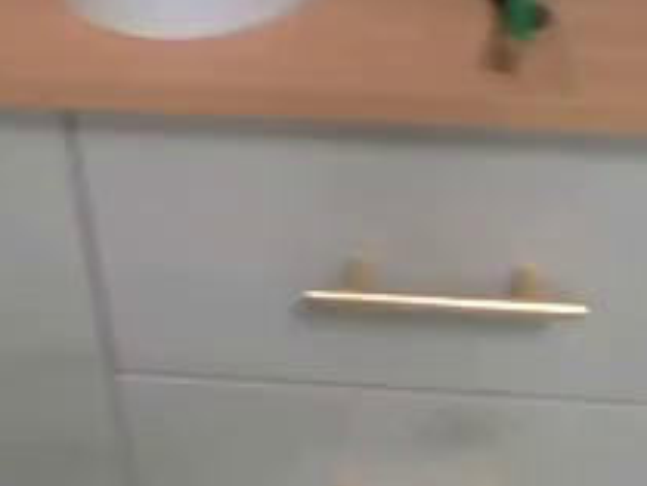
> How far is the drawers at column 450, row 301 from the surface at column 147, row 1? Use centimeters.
22.9 cm.
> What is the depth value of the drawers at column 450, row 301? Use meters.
0.558 m.
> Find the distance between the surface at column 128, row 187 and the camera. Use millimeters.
522 mm.
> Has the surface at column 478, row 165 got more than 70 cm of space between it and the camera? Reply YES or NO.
NO.
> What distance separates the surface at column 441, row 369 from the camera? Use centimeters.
62.1 cm.
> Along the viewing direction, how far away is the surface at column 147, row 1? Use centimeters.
46.4 cm.
